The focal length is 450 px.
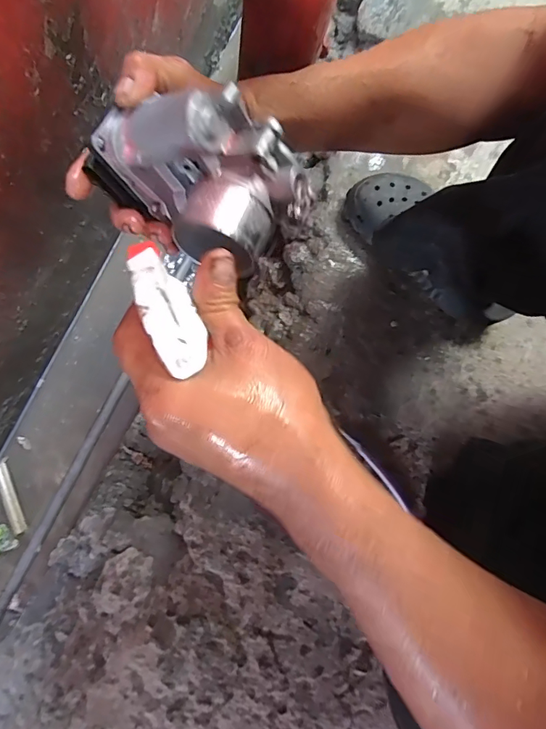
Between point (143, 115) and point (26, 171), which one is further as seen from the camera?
point (26, 171)

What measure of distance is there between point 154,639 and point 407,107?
2.058ft

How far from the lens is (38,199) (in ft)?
2.12

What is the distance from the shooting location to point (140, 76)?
0.871 feet

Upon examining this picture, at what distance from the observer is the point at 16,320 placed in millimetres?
756

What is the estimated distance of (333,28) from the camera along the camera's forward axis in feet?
2.42

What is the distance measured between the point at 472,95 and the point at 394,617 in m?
0.33

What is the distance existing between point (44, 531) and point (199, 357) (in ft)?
2.16

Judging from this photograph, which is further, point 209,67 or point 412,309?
point 209,67

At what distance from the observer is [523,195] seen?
10.07 inches

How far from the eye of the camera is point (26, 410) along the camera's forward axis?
98.4cm

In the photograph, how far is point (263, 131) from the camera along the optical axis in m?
0.27

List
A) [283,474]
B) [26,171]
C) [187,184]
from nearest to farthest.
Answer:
[283,474] → [187,184] → [26,171]

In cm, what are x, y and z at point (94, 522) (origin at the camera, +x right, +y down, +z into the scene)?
(-25.7, 22.0, 66.8)

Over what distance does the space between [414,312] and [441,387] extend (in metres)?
0.11

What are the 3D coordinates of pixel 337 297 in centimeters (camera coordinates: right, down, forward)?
(9.1, -10.0, 63.3)

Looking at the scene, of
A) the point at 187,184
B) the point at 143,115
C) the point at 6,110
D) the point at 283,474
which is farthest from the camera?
the point at 6,110

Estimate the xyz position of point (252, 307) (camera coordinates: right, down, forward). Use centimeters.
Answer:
(-3.3, -9.8, 71.5)

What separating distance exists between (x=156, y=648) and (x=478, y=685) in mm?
477

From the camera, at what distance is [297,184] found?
0.935 feet

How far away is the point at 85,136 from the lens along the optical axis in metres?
0.68

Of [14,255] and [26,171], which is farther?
[14,255]

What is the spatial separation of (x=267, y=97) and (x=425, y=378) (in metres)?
0.44
